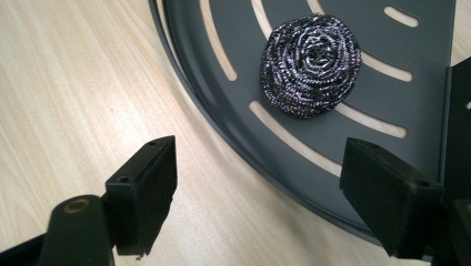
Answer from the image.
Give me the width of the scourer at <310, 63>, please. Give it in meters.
0.060 m
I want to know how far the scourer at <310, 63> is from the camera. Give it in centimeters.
13.7 cm
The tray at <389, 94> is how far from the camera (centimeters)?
16.7 cm
